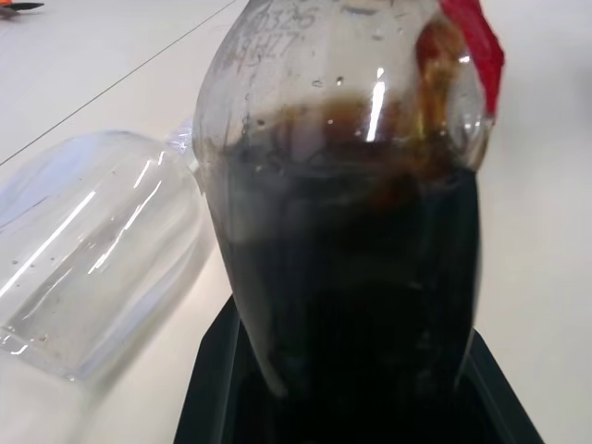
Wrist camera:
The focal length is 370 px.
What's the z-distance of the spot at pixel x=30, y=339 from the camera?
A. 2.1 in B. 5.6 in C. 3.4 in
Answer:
B. 5.6 in
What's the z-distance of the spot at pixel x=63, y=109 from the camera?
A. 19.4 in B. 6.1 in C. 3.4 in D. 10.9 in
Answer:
D. 10.9 in
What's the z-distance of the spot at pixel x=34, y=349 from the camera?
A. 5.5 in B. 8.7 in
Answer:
A. 5.5 in
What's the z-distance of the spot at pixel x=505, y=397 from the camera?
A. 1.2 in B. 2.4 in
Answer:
B. 2.4 in
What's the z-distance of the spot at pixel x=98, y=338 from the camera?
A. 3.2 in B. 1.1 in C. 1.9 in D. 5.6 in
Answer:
D. 5.6 in
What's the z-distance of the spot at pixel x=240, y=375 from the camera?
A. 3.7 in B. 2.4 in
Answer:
B. 2.4 in
